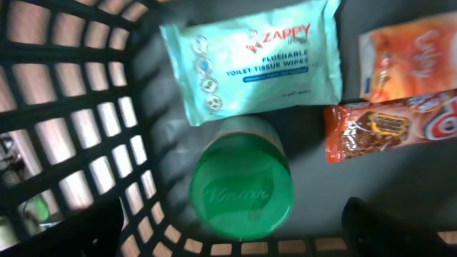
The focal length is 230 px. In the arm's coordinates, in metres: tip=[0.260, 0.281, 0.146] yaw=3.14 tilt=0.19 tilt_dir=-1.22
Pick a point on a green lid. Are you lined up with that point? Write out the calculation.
Green lid: pixel (242, 188)
Spot straight below the gripper: (233, 164)
Error right in the picture ~ 0.006 m
Error up in the picture ~ -0.016 m
Picture right, in the arm's axes = (cos(yaw), sin(yaw)) = (cos(3.14), sin(3.14)) = (-1.000, 0.002)
Picture up, in the arm's axes = (-sin(yaw), cos(yaw)) = (-0.002, -1.000)
Move = error right * picture right + error up * picture up = 0.006 * (-1.000, 0.002) + (-0.016) * (-0.002, -1.000) = (-0.006, 0.016) m
New position = tip + move = (0.260, 0.281) + (-0.006, 0.016) = (0.254, 0.297) m
Length of the move = sqrt((-0.006)**2 + 0.016**2) = 0.017 m
Lined up (within 0.02 m)? 0.017 < 0.02, so yes
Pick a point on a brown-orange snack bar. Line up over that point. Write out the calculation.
Brown-orange snack bar: pixel (385, 128)
Spot straight below the gripper: (233, 164)
Error right in the picture ~ 0.122 m
Error up in the picture ~ 0.008 m
Picture right, in the arm's axes = (cos(yaw), sin(yaw)) = (cos(3.14), sin(3.14)) = (-1.000, 0.002)
Picture up, in the arm's axes = (-sin(yaw), cos(yaw)) = (-0.002, -1.000)
Move = error right * picture right + error up * picture up = 0.122 * (-1.000, 0.002) + 0.008 * (-0.002, -1.000) = (-0.122, -0.008) m
New position = tip + move = (0.260, 0.281) + (-0.122, -0.008) = (0.138, 0.273) m
Length of the move = sqrt((-0.122)**2 + (-0.008)**2) = 0.122 m
Lined up before moving (within 0.02 m)? 0.122 >= 0.02, so no
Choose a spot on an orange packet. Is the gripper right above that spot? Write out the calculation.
Orange packet: pixel (410, 60)
Spot straight below the gripper: (233, 164)
Error right in the picture ~ 0.121 m
Error up in the picture ~ 0.062 m
Picture right, in the arm's axes = (cos(yaw), sin(yaw)) = (cos(3.14), sin(3.14)) = (-1.000, 0.002)
Picture up, in the arm's axes = (-sin(yaw), cos(yaw)) = (-0.002, -1.000)
Move = error right * picture right + error up * picture up = 0.121 * (-1.000, 0.002) + 0.062 * (-0.002, -1.000) = (-0.121, -0.062) m
New position = tip + move = (0.260, 0.281) + (-0.121, -0.062) = (0.139, 0.219) m
Length of the move = sqrt((-0.121)**2 + (-0.062)**2) = 0.136 m
Lined up (within 0.02 m)? 0.136 >= 0.02, so no
